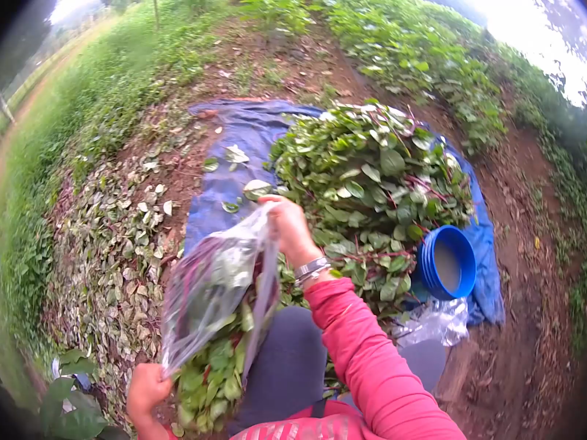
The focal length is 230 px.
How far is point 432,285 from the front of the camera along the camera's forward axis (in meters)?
0.69

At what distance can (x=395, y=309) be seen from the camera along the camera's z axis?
721mm

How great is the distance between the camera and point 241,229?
40.5 cm

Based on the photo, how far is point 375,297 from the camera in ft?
2.28

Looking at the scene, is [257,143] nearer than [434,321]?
No

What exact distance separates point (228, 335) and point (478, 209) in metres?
1.89

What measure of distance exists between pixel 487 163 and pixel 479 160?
230 mm

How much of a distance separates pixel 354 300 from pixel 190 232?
0.80 m

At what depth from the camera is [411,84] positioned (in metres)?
1.53

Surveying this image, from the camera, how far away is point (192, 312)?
13.17 inches

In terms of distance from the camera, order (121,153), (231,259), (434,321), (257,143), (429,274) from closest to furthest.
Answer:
(231,259), (429,274), (434,321), (257,143), (121,153)

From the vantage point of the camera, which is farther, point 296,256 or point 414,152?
point 414,152

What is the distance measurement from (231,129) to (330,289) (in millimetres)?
1087

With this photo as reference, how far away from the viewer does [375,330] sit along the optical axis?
0.28 m

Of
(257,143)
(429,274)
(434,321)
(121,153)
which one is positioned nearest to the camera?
(429,274)

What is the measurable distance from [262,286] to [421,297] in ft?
2.30

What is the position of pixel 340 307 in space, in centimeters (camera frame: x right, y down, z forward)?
(6.7, 12.8, 30.9)

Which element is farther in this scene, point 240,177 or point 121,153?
point 121,153

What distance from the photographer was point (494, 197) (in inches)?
56.44

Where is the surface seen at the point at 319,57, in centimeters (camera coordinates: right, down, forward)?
(23.8, -164.8, 183.4)

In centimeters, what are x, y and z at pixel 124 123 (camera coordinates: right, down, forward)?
(-137.4, -78.2, 131.4)

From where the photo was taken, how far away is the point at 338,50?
2.08 m

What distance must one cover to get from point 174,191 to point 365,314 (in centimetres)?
103.5
